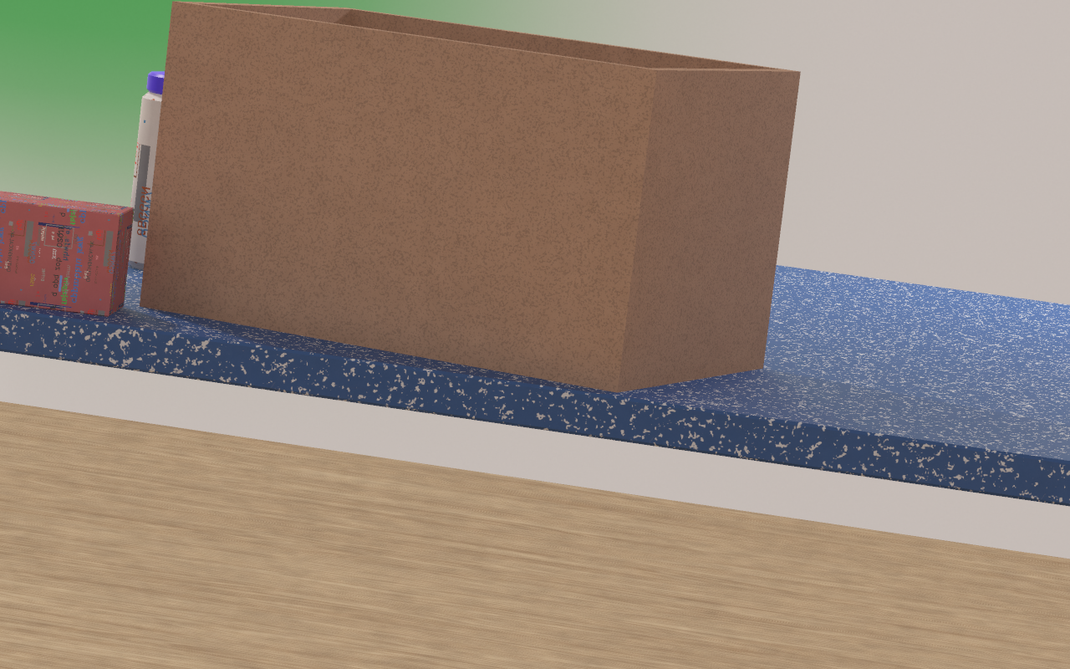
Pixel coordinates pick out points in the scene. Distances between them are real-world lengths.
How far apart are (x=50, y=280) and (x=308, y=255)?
0.181 m

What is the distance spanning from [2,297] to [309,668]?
2.837 m

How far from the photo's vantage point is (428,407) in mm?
2731

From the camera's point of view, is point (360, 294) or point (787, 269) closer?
point (360, 294)

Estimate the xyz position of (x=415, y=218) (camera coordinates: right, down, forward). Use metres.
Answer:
(-0.083, -0.080, 2.785)

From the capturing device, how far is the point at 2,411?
7.586 m

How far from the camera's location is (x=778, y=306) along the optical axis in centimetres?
340.8

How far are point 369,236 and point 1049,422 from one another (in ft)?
1.635

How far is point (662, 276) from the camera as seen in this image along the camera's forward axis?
108.83 inches

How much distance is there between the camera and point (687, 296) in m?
2.810

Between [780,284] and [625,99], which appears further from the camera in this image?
[780,284]

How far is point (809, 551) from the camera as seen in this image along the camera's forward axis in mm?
7094

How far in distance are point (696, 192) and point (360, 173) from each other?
0.235m

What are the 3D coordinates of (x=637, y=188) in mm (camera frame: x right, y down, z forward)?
(69, -98, 2711)

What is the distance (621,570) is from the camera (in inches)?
262.76

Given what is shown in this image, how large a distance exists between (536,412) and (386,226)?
0.598 feet

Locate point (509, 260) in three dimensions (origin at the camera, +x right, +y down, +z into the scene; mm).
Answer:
(-17, -51, 2756)

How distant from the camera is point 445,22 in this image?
9.985 feet

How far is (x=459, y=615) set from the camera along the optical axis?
611.4cm

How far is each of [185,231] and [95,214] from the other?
3.54 inches
